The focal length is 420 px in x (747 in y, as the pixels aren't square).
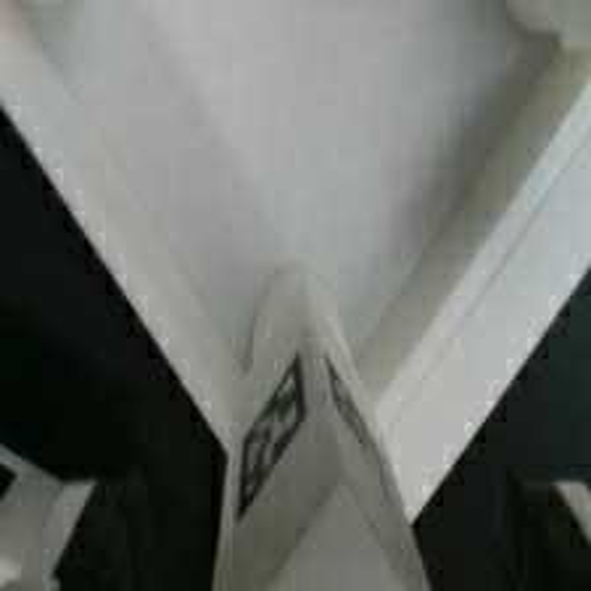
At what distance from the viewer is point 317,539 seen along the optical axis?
67 mm

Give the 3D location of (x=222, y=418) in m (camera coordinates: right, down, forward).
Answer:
(-0.024, 0.022, 0.129)

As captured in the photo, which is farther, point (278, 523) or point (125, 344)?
point (125, 344)

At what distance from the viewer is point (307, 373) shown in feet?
0.312

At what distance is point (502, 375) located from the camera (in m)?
0.133

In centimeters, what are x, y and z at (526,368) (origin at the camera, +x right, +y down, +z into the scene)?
(9.0, 1.7, 16.6)

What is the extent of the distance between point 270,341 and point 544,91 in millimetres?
102

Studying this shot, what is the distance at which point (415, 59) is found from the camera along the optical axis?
0.142m

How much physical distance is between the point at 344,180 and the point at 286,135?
0.073ft

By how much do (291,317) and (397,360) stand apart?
0.122ft

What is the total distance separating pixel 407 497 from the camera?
0.138 metres

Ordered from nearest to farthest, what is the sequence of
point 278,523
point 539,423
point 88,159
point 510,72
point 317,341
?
1. point 278,523
2. point 317,341
3. point 88,159
4. point 510,72
5. point 539,423

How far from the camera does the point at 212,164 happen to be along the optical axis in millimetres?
143

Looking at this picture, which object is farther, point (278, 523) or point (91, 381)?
point (91, 381)

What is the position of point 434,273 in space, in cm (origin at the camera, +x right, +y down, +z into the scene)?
(4.6, -0.3, 14.2)

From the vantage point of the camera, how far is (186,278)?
14.7cm

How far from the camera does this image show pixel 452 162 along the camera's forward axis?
0.148 meters

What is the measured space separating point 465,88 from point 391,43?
2.8cm

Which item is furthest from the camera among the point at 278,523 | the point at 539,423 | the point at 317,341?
the point at 539,423

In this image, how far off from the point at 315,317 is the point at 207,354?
3.9cm

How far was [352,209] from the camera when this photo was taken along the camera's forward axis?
5.85 inches

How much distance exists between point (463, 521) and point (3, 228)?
18.6 cm

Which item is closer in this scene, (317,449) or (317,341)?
(317,449)
